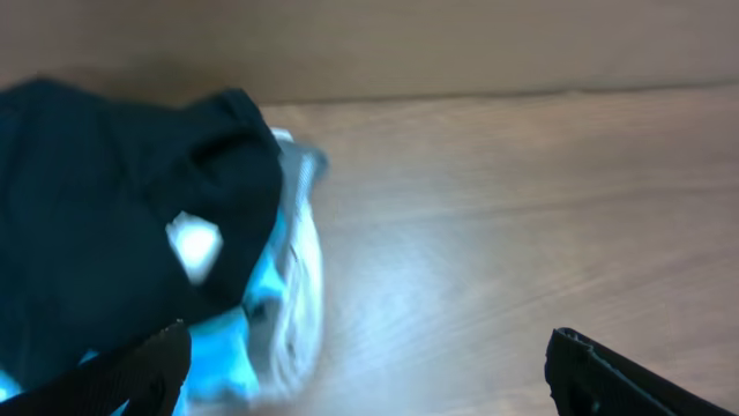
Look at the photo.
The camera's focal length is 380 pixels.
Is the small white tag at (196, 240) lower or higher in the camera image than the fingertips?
Higher.
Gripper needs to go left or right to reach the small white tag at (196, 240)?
Left.
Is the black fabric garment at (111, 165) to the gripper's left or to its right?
Left.
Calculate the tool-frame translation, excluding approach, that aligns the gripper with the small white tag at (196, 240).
Left: 103 millimetres, down: 43 millimetres.
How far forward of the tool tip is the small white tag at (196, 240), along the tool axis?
120 millimetres.
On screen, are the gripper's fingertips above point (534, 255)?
No.
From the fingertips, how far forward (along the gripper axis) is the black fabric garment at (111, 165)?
119 millimetres.
